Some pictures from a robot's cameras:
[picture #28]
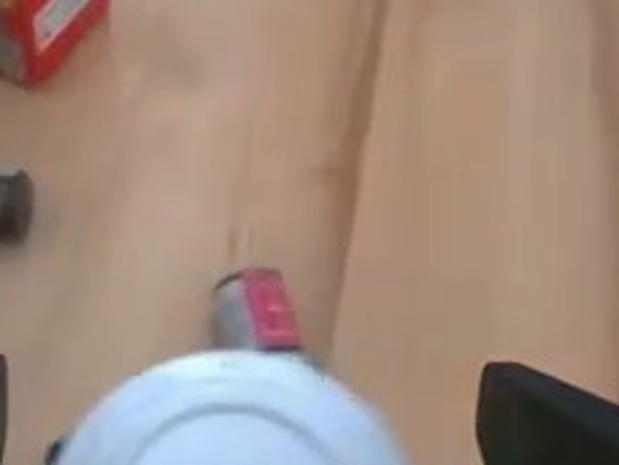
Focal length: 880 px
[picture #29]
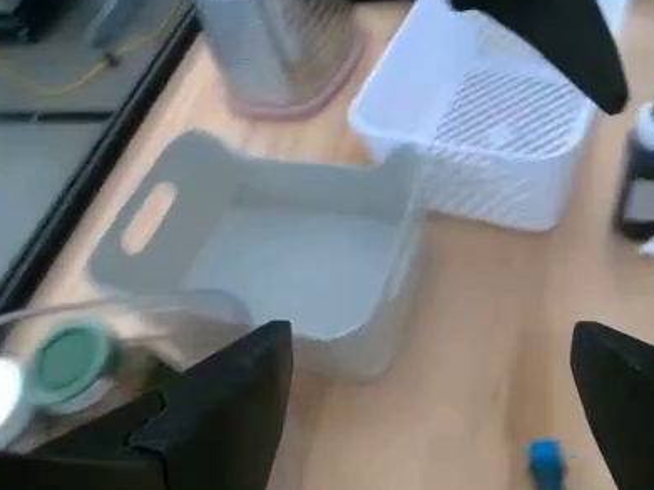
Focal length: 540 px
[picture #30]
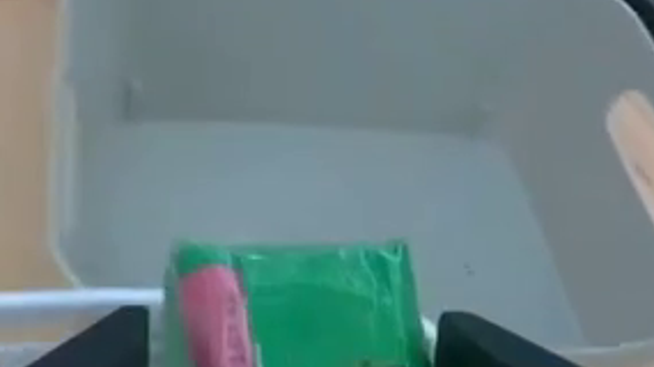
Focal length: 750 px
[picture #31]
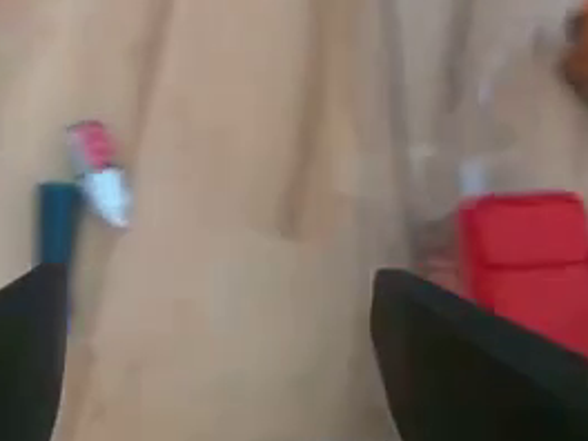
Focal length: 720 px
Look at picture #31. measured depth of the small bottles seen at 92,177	0.306 metres.
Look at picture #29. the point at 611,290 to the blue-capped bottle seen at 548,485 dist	0.132 metres.
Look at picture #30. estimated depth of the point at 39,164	0.264 metres.
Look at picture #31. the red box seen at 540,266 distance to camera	0.263 metres.
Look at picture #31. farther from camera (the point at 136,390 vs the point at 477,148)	The point at 477,148.
